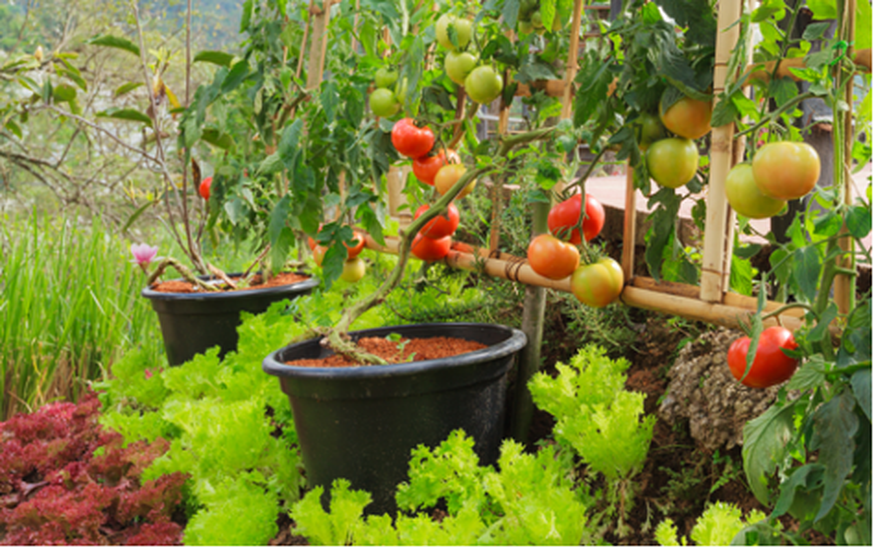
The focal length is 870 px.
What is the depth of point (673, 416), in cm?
125.1
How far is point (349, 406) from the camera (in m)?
1.264
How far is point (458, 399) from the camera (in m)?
1.302
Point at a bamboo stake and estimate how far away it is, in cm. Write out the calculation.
Location: (629, 296)
Edges: (367, 244), (836, 329)
Size in the image = sqrt((836 - 367)^2 + (329 - 244)^2) = 477 px
True size: about 66.5 cm
Depth = focal length * true size / size in the image = 870 * 66.5 / 477 = 121.3 cm
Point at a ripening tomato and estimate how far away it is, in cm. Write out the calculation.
Location: (766, 358)
Edges: (732, 371), (797, 345)
Size in the image = sqrt((797 - 732)^2 + (371 - 345)^2) = 70 px
True size: about 7.6 cm
Depth = focal length * true size / size in the image = 870 * 7.6 / 70 = 94.5 cm
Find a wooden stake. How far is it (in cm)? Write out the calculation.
Location: (629, 226)
Edges: (627, 283), (629, 161)
Size in the image = sqrt((629 - 627)^2 + (283 - 161)^2) = 122 px
True size: about 18.0 cm
Depth = focal length * true size / size in the image = 870 * 18.0 / 122 = 128.4 cm
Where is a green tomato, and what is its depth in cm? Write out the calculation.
Location: (749, 194)
Edges: (729, 174), (771, 216)
Size in the image = sqrt((771 - 729)^2 + (216 - 174)^2) = 59 px
True size: about 6.6 cm
Depth = focal length * true size / size in the image = 870 * 6.6 / 59 = 97.3 cm
